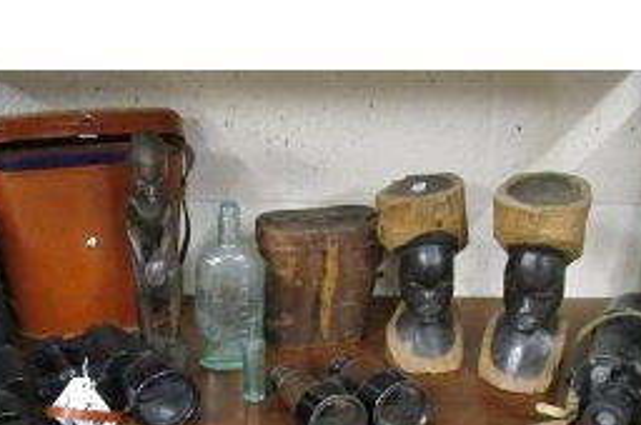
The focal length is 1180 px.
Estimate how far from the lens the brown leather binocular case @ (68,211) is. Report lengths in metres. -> 1.199 metres
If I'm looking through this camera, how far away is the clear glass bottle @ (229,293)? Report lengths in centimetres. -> 120.8 centimetres
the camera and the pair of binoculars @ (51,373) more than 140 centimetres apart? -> no
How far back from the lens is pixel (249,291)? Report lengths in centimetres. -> 121.3 centimetres
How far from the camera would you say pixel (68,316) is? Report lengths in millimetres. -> 1250 millimetres
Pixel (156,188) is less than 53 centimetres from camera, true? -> no
